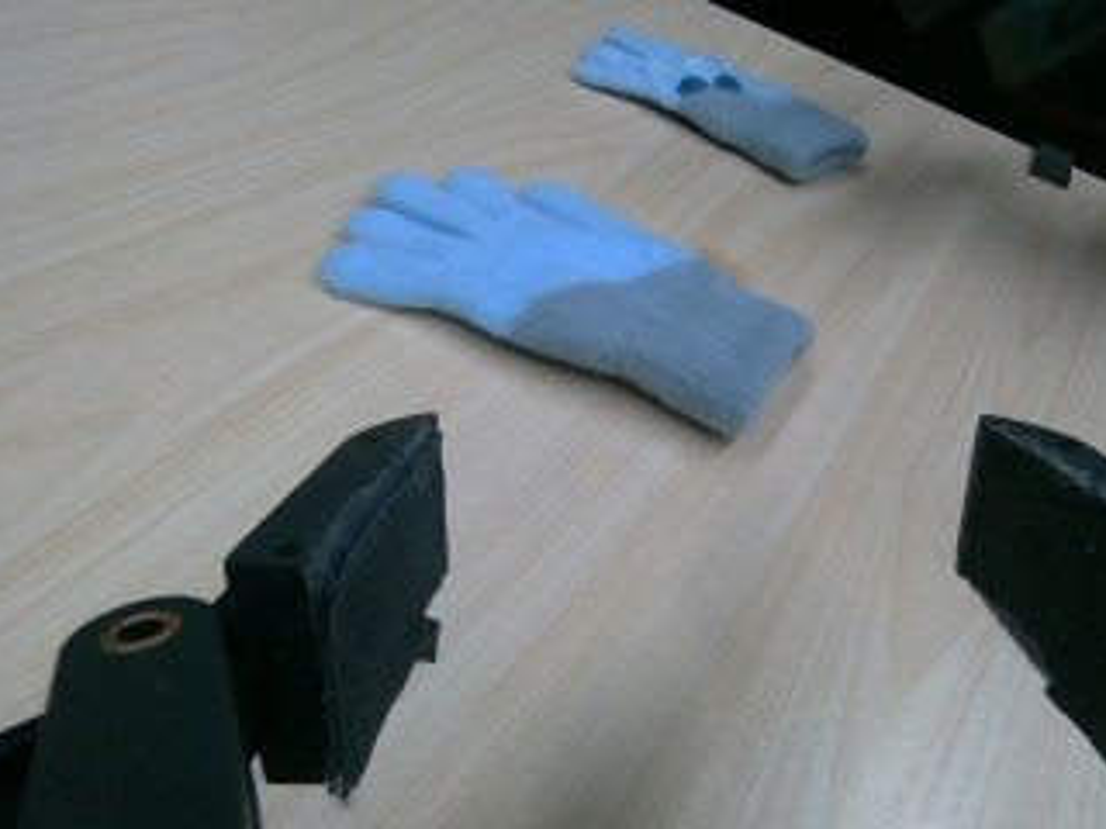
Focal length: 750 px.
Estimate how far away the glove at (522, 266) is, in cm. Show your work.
Real size ≈ 13.2 cm
Edge pixels: (363, 209), (789, 362)
Size in the image = √((789 − 363)² + (362 − 209)²) = 453 px
Distance from the camera = focal length × real size ÷ size in the image = 750 × 13.2 ÷ 453 = 21.9 cm
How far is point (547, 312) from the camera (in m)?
0.193
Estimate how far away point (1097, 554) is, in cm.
7.5
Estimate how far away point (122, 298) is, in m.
0.182
